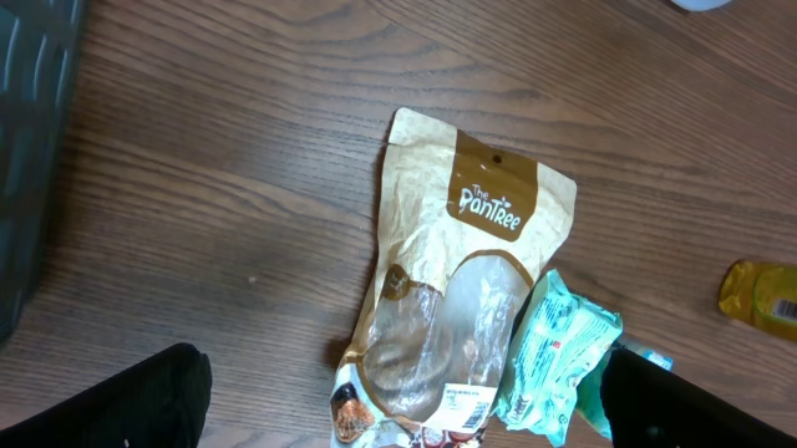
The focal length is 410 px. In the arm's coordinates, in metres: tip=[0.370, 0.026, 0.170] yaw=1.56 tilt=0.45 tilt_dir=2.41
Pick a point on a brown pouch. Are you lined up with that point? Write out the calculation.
Brown pouch: pixel (477, 204)
Spot straight below the gripper: (316, 243)
Error right in the picture ≈ 0.101 m
Error up in the picture ≈ 0.026 m
Picture right, in the arm's axes = (cos(yaw), sin(yaw)) = (cos(1.56), sin(1.56)) = (0.011, 1.000)
Picture up, in the arm's axes = (-sin(yaw), cos(yaw)) = (-1.000, 0.011)
Move = error right · picture right + error up · picture up = 0.101 · (0.011, 1.000) + 0.026 · (-1.000, 0.011) = (-0.025, 0.101) m
New position = tip + move = (0.370, 0.026) + (-0.025, 0.101) = (0.345, 0.127) m
Distance to move = √((-0.025)² + 0.101²) = 0.104 m
Lined up (within 0.02 m)? 0.104 ≥ 0.02, so no
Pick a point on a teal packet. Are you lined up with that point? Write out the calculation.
Teal packet: pixel (568, 330)
Spot straight below the gripper: (316, 243)
Error right in the picture ≈ 0.177 m
Error up in the picture ≈ -0.067 m
Picture right, in the arm's axes = (cos(yaw), sin(yaw)) = (cos(1.56), sin(1.56)) = (0.011, 1.000)
Picture up, in the arm's axes = (-sin(yaw), cos(yaw)) = (-1.000, 0.011)
Move = error right · picture right + error up · picture up = 0.177 · (0.011, 1.000) + (-0.067) · (-1.000, 0.011) = (0.069, 0.176) m
New position = tip + move = (0.370, 0.026) + (0.069, 0.176) = (0.439, 0.202) m
Distance to move = √(0.069² + 0.176²) = 0.189 m
Lined up (within 0.02 m)? 0.189 ≥ 0.02, so no
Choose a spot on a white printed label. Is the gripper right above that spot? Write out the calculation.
White printed label: pixel (461, 415)
Spot straight below the gripper: (316, 243)
Error right in the picture ≈ 0.091 m
Error up in the picture ≈ -0.117 m
Picture right, in the arm's axes = (cos(yaw), sin(yaw)) = (cos(1.56), sin(1.56)) = (0.011, 1.000)
Picture up, in the arm's axes = (-sin(yaw), cos(yaw)) = (-1.000, 0.011)
Move = error right · picture right + error up · picture up = 0.091 · (0.011, 1.000) + (-0.117) · (-1.000, 0.011) = (0.118, 0.090) m
New position = tip + move = (0.370, 0.026) + (0.118, 0.090) = (0.488, 0.116) m
Distance to move = √(0.118² + 0.090²) = 0.148 m
Lined up (within 0.02 m)? 0.148 ≥ 0.02, so no
